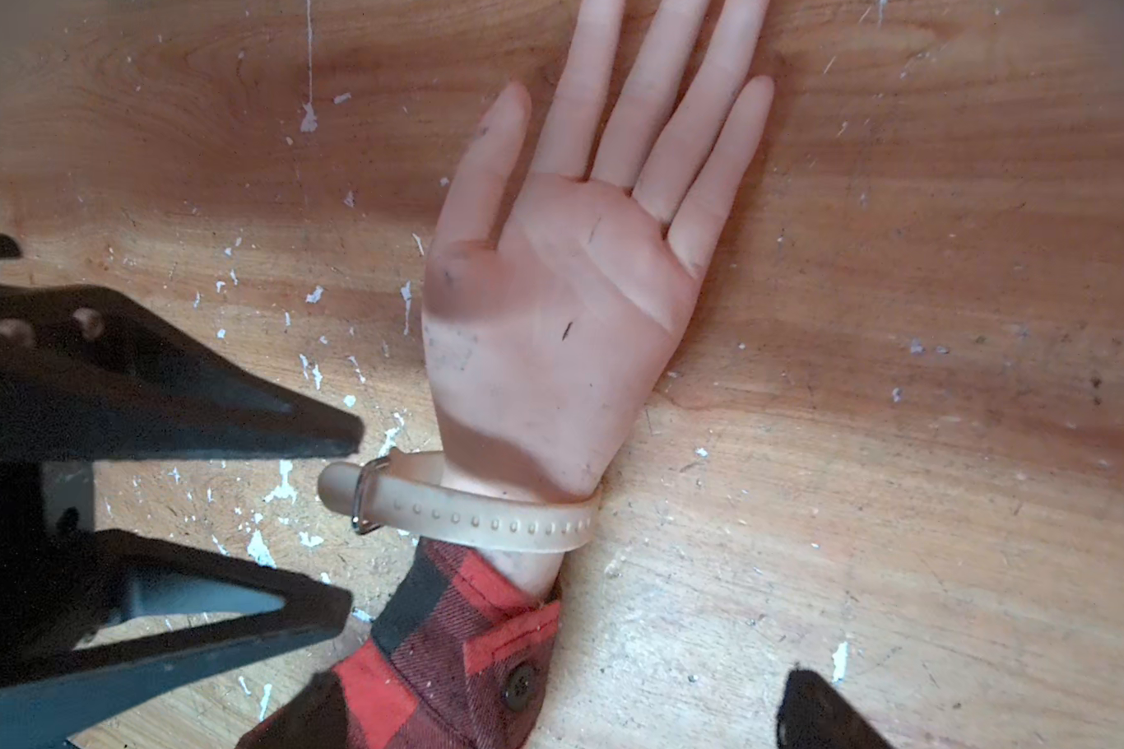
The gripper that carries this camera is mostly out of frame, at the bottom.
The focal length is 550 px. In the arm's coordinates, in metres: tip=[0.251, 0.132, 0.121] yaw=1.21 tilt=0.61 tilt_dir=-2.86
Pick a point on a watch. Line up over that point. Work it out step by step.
Watch: pixel (476, 520)
Where the gripper would land: (686, 547)
Gap right in the picture ~ -0.052 m
Gap up in the picture ~ 0.016 m
Picture right, in the arm's axes = (cos(yaw), sin(yaw)) = (cos(1.21), sin(1.21)) = (0.353, 0.936)
Picture up, in the arm's axes = (-sin(yaw), cos(yaw)) = (-0.936, 0.353)
Move = gap right * picture right + gap up * picture up = -0.052 * (0.353, 0.936) + 0.016 * (-0.936, 0.353) = (-0.033, -0.043) m
New position = tip + move = (0.251, 0.132) + (-0.033, -0.043) = (0.218, 0.089) m
Length of the move = sqrt((-0.033)**2 + (-0.043)**2) = 0.054 m
Lined up before moving (within 0.02 m)? 0.054 >= 0.02, so no
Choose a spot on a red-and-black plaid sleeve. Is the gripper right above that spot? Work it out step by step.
Red-and-black plaid sleeve: pixel (451, 679)
Where the gripper would land: (686, 547)
Gap right in the picture ~ -0.063 m
Gap up in the picture ~ -0.032 m
Picture right, in the arm's axes = (cos(yaw), sin(yaw)) = (cos(1.21), sin(1.21)) = (0.353, 0.936)
Picture up, in the arm's axes = (-sin(yaw), cos(yaw)) = (-0.936, 0.353)
Move = gap right * picture right + gap up * picture up = -0.063 * (0.353, 0.936) + (-0.032) * (-0.936, 0.353) = (0.008, -0.070) m
New position = tip + move = (0.251, 0.132) + (0.008, -0.070) = (0.259, 0.062) m
Length of the move = sqrt(0.008**2 + (-0.070)**2) = 0.070 m
Lined up (within 0.02 m)? 0.070 >= 0.02, so no
